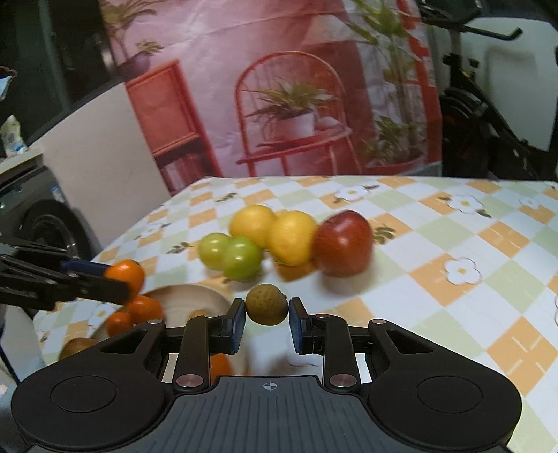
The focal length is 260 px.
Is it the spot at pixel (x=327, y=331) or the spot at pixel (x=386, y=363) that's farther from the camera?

The more distant is the spot at pixel (x=327, y=331).

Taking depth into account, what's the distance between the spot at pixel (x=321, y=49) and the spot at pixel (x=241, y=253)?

About 874 mm apart.

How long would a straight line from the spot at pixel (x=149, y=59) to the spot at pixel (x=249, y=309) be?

I'd say 908 mm.

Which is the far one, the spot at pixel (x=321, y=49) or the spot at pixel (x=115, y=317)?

The spot at pixel (x=321, y=49) is deeper.

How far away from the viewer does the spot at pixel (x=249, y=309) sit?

Around 148 mm.

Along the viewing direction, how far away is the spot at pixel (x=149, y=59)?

Somewhere near 645 mm.

